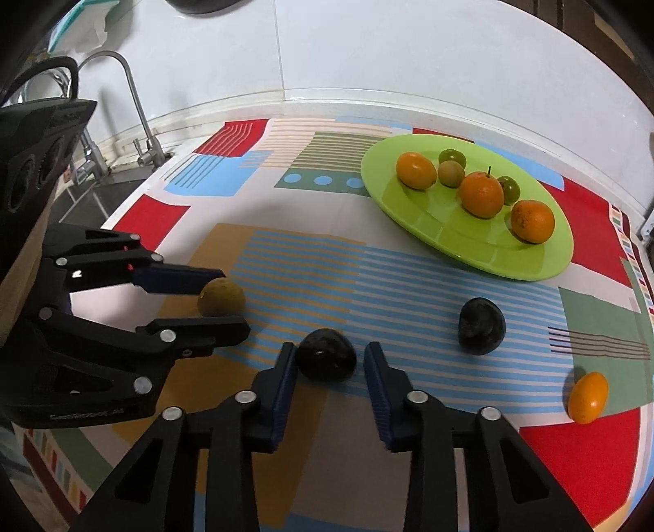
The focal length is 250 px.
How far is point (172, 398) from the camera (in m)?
0.110
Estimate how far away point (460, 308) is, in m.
0.138
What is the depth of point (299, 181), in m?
0.222
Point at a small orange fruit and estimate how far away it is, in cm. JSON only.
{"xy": [532, 218], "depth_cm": 14.1}
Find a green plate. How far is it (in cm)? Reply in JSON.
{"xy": [432, 215], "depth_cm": 18.1}
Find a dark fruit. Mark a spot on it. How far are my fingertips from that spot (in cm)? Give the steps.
Where the fingertips would meet: pixel (332, 350), depth ≈ 12.9 cm
Dark fruit: pixel (325, 357), depth ≈ 10.3 cm
Forward = object depth - fingertip depth = 10.3 - 12.9 = -2.6 cm
Right of the fingertips ≈ -0.3 cm
Down from the fingertips ≈ -0.5 cm
Total distance = √(forward² + right² + down²) = √((-2.6)² + (-0.3)² + (-0.5)²) = 2.7 cm
